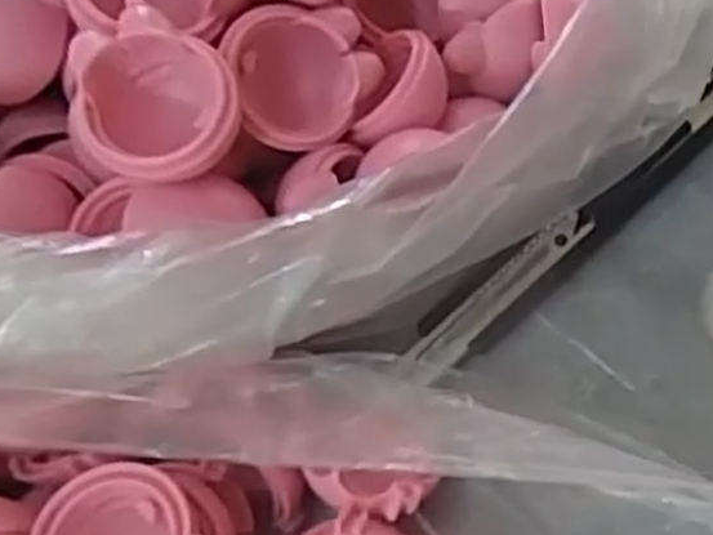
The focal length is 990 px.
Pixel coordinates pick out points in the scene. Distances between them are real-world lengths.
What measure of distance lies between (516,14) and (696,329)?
8.8 centimetres

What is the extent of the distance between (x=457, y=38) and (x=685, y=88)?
5.7 cm

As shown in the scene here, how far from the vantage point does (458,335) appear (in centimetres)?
23.2

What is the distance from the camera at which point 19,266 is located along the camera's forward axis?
20.3 centimetres

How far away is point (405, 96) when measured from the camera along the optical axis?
0.229m

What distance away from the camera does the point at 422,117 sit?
0.230 metres

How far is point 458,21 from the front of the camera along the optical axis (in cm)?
24.8

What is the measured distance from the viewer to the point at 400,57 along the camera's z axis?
0.246m

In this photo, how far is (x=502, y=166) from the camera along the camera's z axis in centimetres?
22.2

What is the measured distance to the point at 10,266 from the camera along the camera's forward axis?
0.204m

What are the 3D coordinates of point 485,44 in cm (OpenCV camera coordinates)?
(3.2, -5.3, 24.3)

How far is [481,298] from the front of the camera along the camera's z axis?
236 mm

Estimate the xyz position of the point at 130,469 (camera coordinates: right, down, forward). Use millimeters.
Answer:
(-39, 39, 206)

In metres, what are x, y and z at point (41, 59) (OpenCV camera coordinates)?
(-0.062, -0.044, 0.247)
